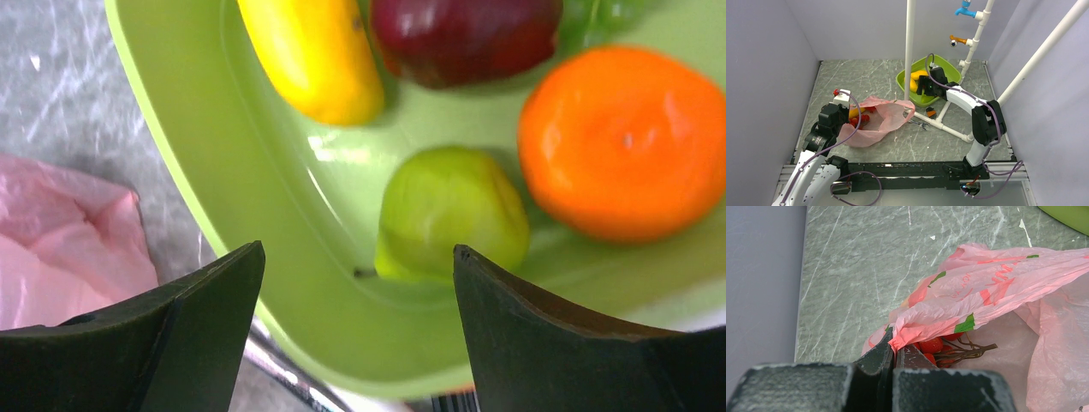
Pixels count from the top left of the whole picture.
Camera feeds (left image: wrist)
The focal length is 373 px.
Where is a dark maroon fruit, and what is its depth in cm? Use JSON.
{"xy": [462, 31], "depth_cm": 15.0}
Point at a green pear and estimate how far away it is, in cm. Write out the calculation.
Location: (449, 210)
Endpoints: (381, 209), (527, 220)
Size in pixels = sqrt((527 - 381)^2 + (220 - 209)^2) = 146 px
Real size: about 6.9 cm
Distance = focal length * real size / size in pixels = 373 * 6.9 / 146 = 17.6 cm
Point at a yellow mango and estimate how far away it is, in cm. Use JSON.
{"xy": [317, 51], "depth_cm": 18.2}
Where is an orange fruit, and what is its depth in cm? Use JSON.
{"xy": [626, 141], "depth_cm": 14.5}
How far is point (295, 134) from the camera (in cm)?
24.3
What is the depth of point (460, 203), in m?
0.16
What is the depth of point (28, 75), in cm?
32.1
